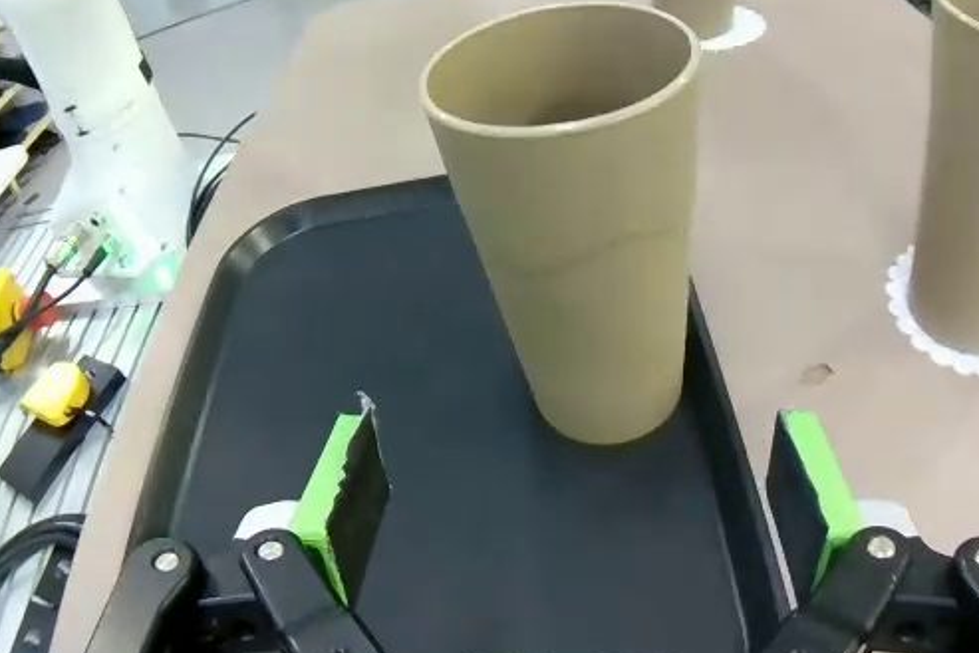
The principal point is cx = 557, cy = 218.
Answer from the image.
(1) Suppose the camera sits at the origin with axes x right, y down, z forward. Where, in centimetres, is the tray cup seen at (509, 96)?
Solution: (-1.7, -4.7, 25.2)
